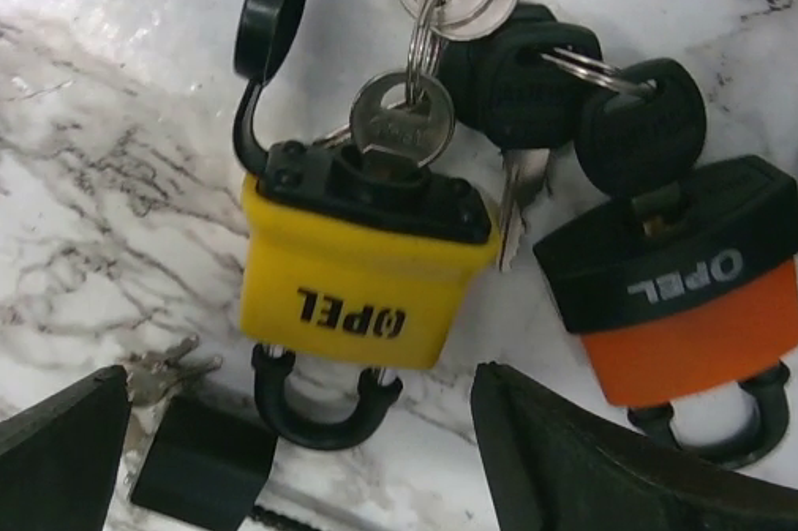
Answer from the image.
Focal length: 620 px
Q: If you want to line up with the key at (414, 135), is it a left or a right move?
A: right
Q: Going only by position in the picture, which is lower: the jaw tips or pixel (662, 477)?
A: pixel (662, 477)
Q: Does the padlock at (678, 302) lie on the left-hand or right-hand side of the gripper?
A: right
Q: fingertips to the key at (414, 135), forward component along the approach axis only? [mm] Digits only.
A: 16
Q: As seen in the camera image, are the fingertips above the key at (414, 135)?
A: no
